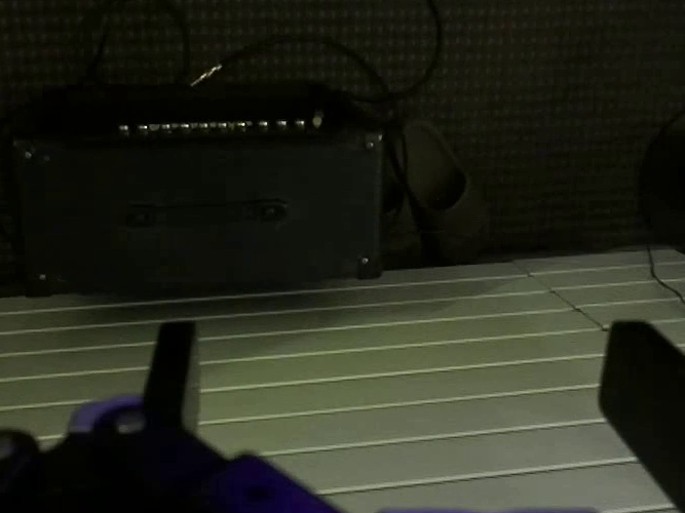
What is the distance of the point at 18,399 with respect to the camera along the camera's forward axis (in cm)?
89.2

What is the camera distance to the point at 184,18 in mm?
1222

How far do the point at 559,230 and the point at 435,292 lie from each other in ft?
1.294

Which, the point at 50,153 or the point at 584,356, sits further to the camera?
the point at 584,356

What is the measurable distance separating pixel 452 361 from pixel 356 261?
18.6 cm

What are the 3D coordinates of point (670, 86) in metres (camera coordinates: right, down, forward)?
(0.615, -0.321, 1.514)

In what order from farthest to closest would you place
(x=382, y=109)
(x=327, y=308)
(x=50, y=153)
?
1. (x=382, y=109)
2. (x=327, y=308)
3. (x=50, y=153)

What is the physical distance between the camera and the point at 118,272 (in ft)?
3.150

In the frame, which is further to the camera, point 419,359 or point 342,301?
point 342,301

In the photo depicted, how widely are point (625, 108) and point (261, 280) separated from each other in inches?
34.31

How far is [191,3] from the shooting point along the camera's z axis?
1.217 metres

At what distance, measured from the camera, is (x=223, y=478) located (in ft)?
0.307

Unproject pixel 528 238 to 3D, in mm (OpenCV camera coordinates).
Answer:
(361, -34, 1529)

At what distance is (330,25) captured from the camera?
129.0 centimetres

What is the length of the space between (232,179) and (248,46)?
0.402m

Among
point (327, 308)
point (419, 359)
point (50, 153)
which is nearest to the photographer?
point (50, 153)

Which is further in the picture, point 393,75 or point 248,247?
point 393,75

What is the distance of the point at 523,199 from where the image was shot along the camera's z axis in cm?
150.3

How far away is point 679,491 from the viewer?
0.139 meters

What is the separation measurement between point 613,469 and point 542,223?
784mm

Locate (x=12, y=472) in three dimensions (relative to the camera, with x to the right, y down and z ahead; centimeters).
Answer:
(-4.5, 3.0, 9.8)

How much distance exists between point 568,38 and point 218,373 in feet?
2.996

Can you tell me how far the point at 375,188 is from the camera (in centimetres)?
99.8
